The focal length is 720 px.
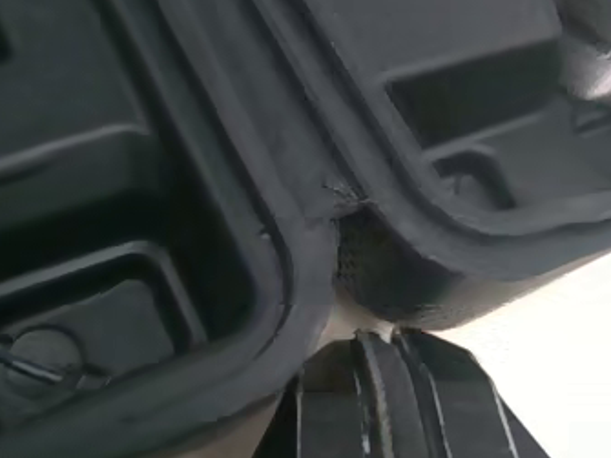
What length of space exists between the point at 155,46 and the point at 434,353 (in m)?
0.05

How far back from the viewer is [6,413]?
0.09 m

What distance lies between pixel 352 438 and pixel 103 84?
0.181 ft

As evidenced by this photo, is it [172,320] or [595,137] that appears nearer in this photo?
[172,320]

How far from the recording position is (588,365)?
11.4 cm

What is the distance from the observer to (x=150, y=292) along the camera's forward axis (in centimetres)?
9.6

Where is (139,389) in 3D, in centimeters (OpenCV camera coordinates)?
(-1.6, 1.6, 6.9)

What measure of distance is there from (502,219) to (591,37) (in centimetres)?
4.5

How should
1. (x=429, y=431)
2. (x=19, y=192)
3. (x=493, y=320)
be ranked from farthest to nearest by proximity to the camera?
(x=493, y=320), (x=19, y=192), (x=429, y=431)

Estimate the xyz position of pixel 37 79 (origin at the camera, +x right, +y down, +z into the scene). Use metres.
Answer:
(-0.034, -0.019, 0.094)

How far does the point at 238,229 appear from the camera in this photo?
82 millimetres

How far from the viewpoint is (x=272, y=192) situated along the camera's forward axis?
85 mm

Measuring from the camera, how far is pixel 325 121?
0.09 m

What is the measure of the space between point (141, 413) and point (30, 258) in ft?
0.12

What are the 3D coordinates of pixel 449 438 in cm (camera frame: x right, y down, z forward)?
(1.4, 2.0, 6.7)

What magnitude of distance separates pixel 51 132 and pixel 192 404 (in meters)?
0.04

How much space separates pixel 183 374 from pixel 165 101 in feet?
0.12

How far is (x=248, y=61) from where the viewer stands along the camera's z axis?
0.09 m

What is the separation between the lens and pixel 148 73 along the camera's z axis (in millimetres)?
91

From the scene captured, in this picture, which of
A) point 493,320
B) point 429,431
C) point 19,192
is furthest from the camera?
point 493,320

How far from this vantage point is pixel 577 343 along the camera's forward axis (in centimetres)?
11.6

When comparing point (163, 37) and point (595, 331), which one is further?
point (595, 331)
